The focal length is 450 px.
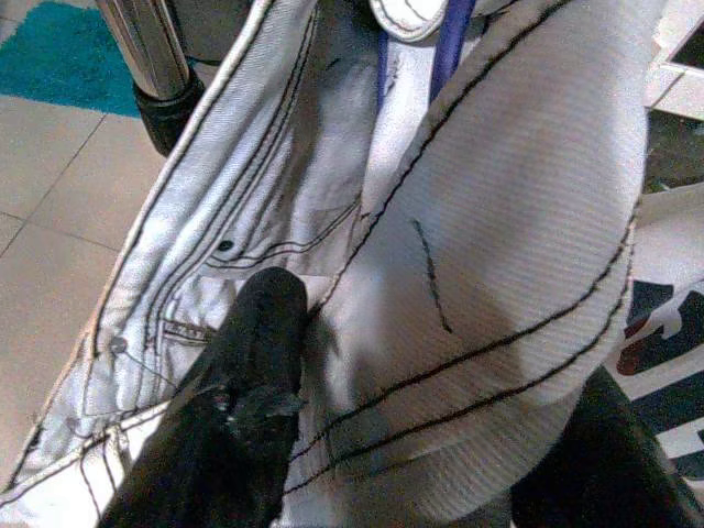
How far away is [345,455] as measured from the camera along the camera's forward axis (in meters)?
0.08

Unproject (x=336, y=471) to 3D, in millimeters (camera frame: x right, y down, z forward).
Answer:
(-3, 38, 79)

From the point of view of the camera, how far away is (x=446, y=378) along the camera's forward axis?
6.0 cm

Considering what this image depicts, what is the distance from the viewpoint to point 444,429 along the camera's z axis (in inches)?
2.33

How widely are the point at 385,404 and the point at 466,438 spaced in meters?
0.01

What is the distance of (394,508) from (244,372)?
29 mm

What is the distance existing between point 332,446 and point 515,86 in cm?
6.7

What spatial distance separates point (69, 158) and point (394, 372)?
1066mm

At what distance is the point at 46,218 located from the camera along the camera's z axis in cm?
89.4

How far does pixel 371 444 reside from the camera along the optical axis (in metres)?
0.07

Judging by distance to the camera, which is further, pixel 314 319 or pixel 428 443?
pixel 314 319

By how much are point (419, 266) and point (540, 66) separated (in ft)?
0.11

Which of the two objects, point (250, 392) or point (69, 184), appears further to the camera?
point (69, 184)

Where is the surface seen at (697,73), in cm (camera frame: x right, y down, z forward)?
(40.8, -21.8, 52.1)

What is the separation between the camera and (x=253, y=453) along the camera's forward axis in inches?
2.39

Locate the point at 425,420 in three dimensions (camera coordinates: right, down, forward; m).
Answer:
(0.010, 0.023, 0.062)

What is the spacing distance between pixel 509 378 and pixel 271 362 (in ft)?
0.11

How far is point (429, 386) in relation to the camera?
0.203 feet

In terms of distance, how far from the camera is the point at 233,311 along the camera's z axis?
0.281 ft

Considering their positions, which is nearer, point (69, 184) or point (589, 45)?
point (589, 45)

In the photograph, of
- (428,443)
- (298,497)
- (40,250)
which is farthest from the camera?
(40,250)

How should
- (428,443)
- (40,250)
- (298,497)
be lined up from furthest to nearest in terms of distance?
(40,250), (298,497), (428,443)

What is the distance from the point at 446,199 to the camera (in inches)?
2.42
